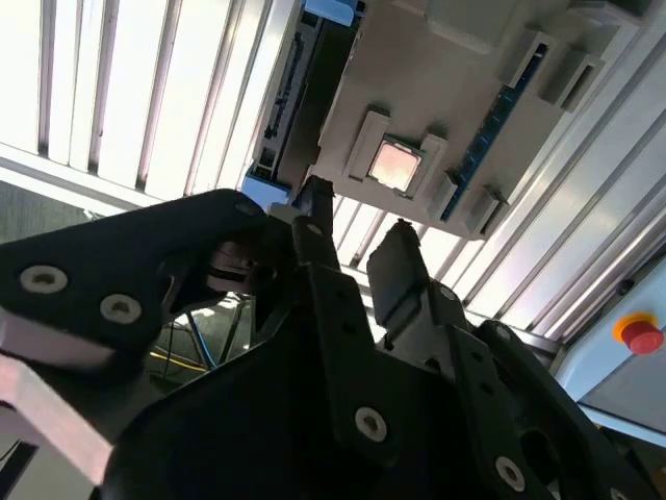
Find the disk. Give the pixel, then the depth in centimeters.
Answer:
[297, 94], 16.0 centimeters

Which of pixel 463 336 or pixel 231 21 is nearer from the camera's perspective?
pixel 463 336

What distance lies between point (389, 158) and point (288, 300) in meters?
0.242

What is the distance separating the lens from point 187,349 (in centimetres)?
158.2

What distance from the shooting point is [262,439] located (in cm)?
6.3

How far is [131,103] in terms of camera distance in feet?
1.038

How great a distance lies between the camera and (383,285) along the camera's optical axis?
5.51 inches

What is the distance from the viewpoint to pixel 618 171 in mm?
333

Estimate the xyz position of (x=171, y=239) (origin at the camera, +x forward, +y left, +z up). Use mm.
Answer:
(88, 34, 2)

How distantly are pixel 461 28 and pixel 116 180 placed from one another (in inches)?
12.03

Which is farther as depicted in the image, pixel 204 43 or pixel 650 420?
pixel 650 420

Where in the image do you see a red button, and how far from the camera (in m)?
[640,335], 0.356 m

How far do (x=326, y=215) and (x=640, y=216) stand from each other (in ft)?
1.137

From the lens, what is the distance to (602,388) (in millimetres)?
420

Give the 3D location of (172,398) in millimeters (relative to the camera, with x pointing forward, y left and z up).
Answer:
(63, 25, -23)

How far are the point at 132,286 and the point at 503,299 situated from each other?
1.289 ft

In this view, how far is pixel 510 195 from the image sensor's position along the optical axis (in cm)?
33.9

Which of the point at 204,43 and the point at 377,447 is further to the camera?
the point at 204,43

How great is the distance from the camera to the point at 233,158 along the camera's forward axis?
33.8 centimetres
